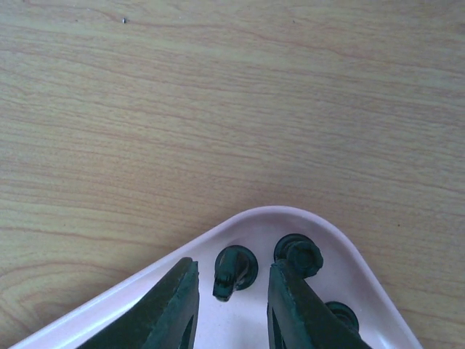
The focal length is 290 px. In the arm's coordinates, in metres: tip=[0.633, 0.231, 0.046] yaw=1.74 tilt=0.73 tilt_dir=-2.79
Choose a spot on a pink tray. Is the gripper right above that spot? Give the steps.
Pink tray: at (235, 323)
Going straight down, the gripper lands at: (235, 274)
Offset right in the picture ≈ -0.004 m
Offset up in the picture ≈ -0.021 m
Picture right, in the arm's axes = (cos(yaw), sin(yaw)) = (cos(1.74), sin(1.74)) = (-0.168, 0.986)
Picture up, in the arm's axes = (-sin(yaw), cos(yaw)) = (-0.986, -0.168)
Move = offset right * picture right + offset up * picture up = -0.004 * (-0.168, 0.986) + (-0.021) * (-0.986, -0.168) = (0.021, 0.000) m
Target = tip + move = (0.633, 0.231) + (0.021, 0.000) = (0.654, 0.231) m
Length of the move = sqrt(0.021^2 + 0.000^2) = 0.021 m
Lined up (within 0.02 m)? 0.021 >= 0.02, so no
